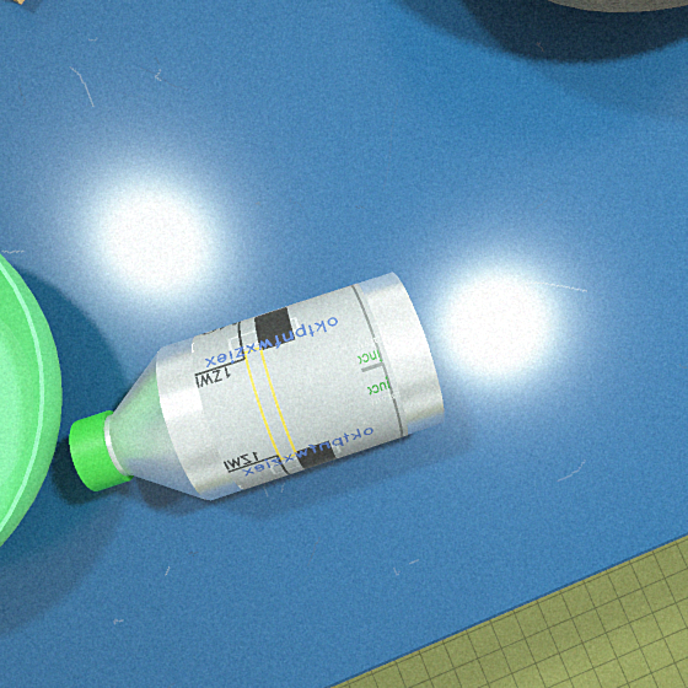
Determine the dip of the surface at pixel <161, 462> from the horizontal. 44°
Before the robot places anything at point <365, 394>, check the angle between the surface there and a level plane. 22°
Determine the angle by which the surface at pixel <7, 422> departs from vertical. 90°
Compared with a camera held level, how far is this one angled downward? 83°
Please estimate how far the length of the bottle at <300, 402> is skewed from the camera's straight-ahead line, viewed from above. 75°
